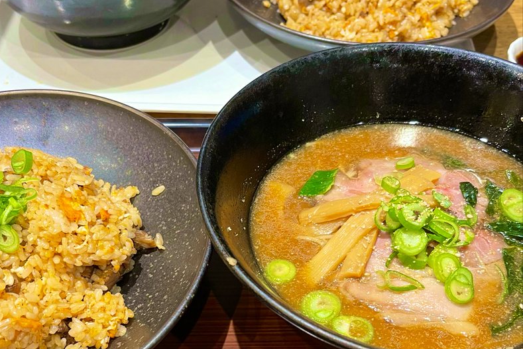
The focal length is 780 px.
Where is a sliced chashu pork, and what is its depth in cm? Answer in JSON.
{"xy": [411, 300], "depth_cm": 35.4}
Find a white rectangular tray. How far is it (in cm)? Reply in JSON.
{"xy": [126, 73], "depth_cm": 55.1}
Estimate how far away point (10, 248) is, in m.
0.368
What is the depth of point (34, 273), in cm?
37.0
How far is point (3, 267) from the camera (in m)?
0.368
